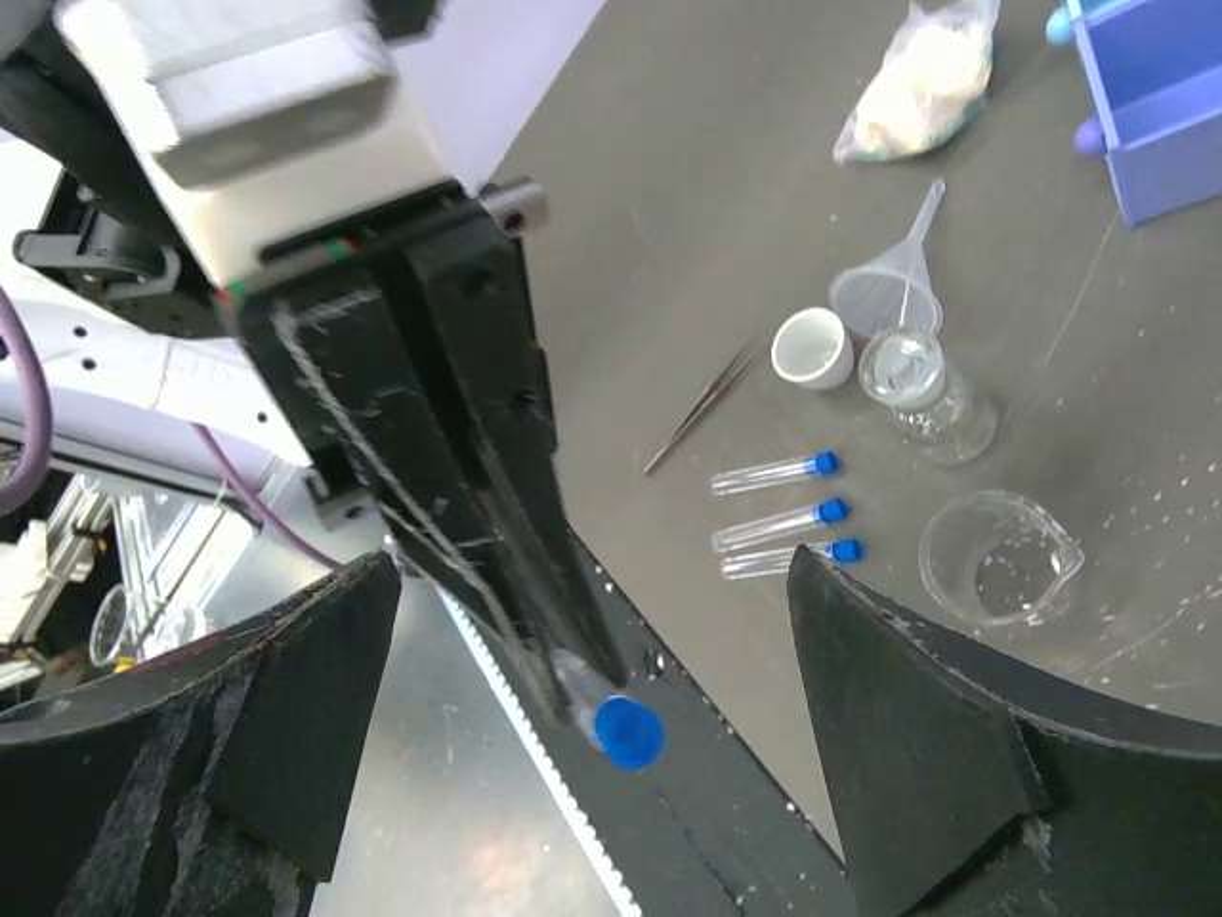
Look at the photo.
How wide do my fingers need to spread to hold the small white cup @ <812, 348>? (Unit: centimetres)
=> That'd be about 4.8 centimetres.
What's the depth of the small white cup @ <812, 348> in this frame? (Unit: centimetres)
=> Approximately 44.4 centimetres.
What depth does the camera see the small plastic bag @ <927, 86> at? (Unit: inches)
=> I'd say 17.4 inches.
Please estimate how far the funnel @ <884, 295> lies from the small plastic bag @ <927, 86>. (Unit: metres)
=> They're about 0.135 metres apart.
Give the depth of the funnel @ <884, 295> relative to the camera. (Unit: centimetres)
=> Depth: 42.1 centimetres.
